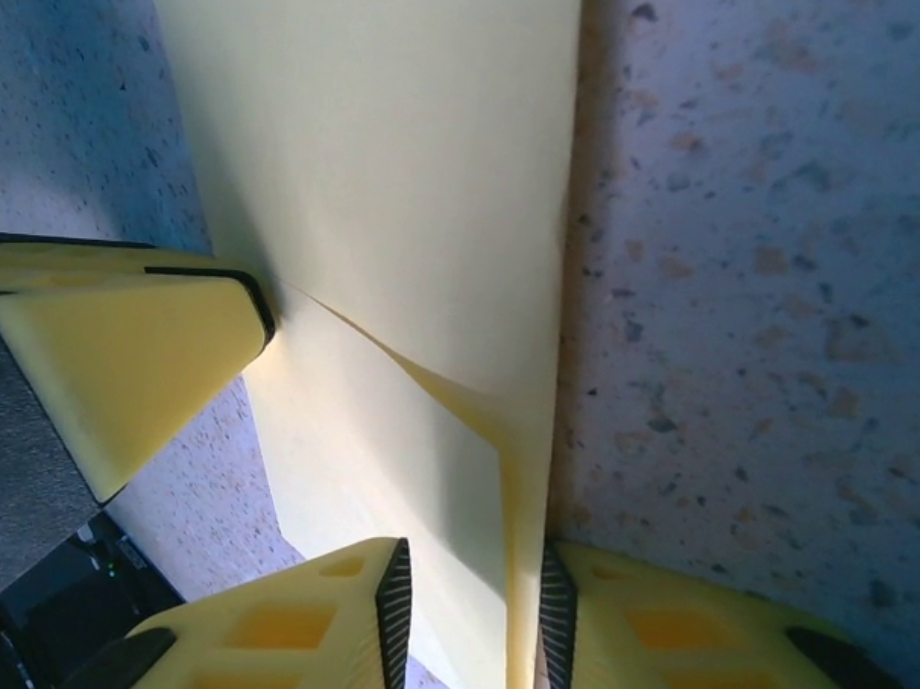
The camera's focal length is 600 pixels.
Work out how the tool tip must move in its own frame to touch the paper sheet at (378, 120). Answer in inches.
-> left by 0.5 inches / up by 2.5 inches / forward by 0.7 inches
